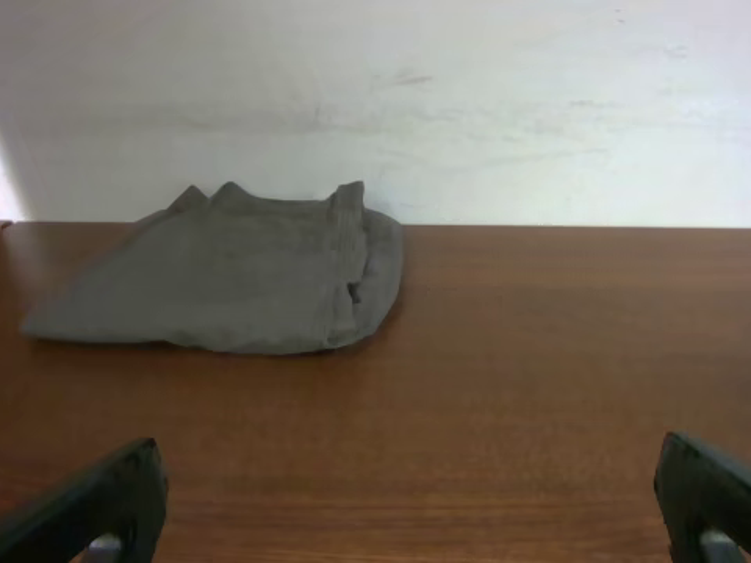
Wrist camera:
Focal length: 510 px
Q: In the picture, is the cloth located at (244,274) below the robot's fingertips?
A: No.
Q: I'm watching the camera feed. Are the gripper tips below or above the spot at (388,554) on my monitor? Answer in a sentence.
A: The gripper tips appear above the spot at (388,554) in the image.
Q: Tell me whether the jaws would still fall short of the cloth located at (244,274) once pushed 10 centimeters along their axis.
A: Yes.
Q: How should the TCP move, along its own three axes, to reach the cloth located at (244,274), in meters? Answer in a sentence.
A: In the end effector's own frame, reaching the cloth located at (244,274) takes a move of 0.158 meters to the left, 0.128 meters down and 0.354 meters forward.
